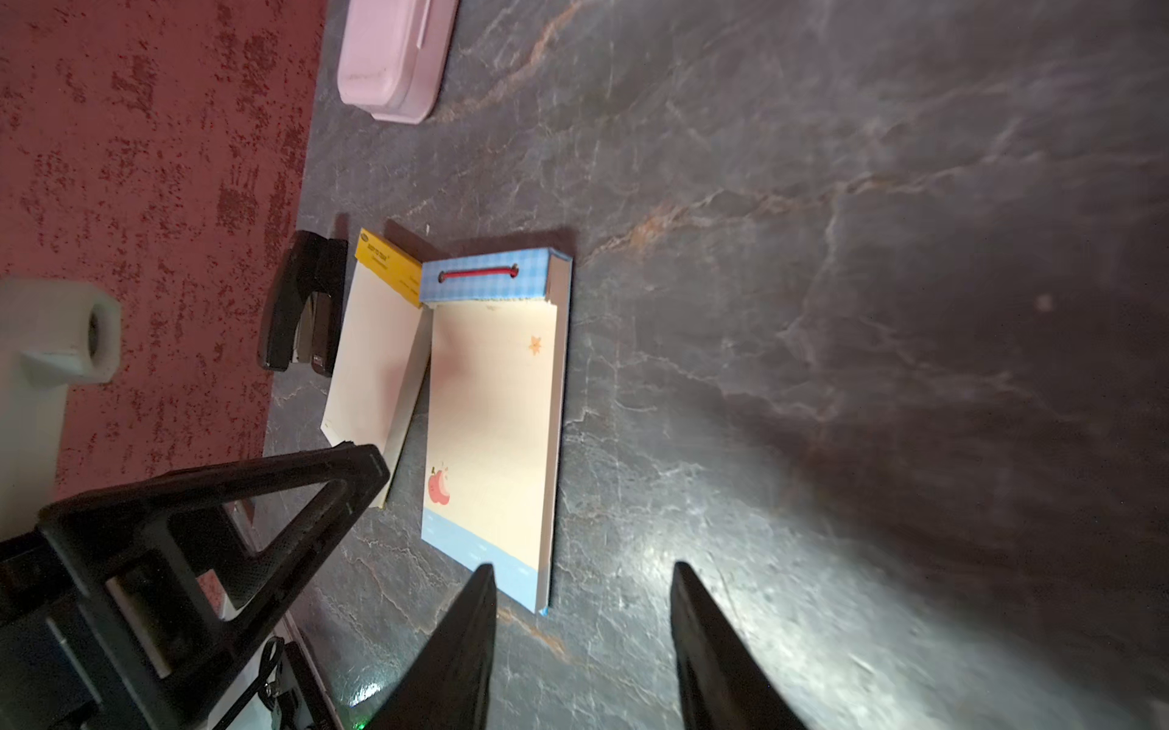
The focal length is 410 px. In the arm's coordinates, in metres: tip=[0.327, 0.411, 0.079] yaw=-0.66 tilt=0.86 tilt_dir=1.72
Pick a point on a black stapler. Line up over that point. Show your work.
Black stapler: pixel (310, 275)
Going straight down, the gripper lands at: (694, 527)
Offset right in the image ~ -0.284 m
Offset up in the image ~ 0.124 m
Image right, in the arm's axes = (cos(yaw), sin(yaw)) = (cos(-0.66), sin(-0.66)) = (0.790, -0.613)
Image up, in the arm's axes = (-sin(yaw), cos(yaw)) = (0.613, 0.790)
Move = offset right * image right + offset up * image up = -0.284 * (0.790, -0.613) + 0.124 * (0.613, 0.790) = (-0.148, 0.272) m
Goal = tip + move = (0.327, 0.411) + (-0.148, 0.272) = (0.179, 0.683) m
Distance to move = sqrt((-0.148)**2 + 0.272**2) = 0.310 m
Lined up already (within 0.02 m)? 0.310 >= 0.02, so no
